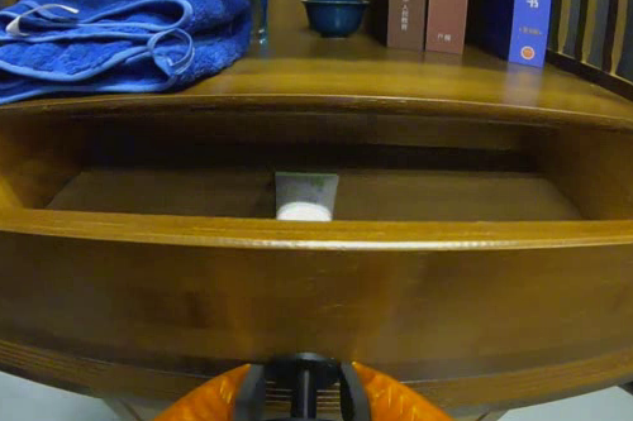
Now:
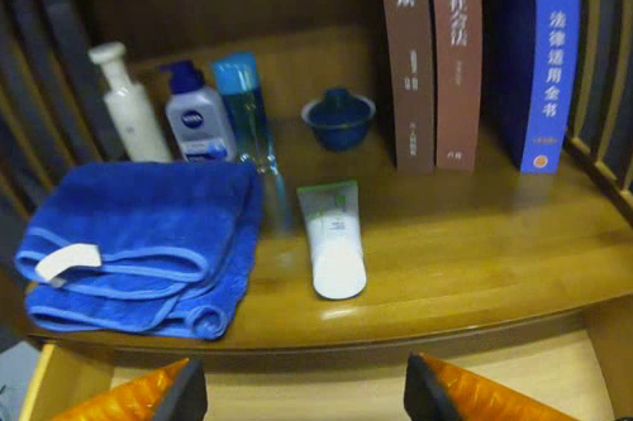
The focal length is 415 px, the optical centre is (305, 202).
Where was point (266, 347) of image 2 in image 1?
[228, 99]
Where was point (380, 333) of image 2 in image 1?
[363, 96]
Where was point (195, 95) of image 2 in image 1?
out of view
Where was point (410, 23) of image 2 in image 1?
out of view
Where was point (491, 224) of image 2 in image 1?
[478, 72]
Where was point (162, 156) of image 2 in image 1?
hidden
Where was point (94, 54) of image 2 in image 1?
out of view
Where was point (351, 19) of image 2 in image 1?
out of view
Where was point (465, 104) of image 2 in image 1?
out of view
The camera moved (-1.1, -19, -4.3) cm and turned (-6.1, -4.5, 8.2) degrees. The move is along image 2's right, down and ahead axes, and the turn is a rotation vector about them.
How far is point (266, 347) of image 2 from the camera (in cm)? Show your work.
Same point in image 1: (228, 99)
Lens distortion: too large to triangulate
Estimated depth ≈ 25.6 cm
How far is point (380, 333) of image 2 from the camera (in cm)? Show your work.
Same point in image 1: (363, 96)
Lens distortion: too large to triangulate
Estimated depth ≈ 25.1 cm
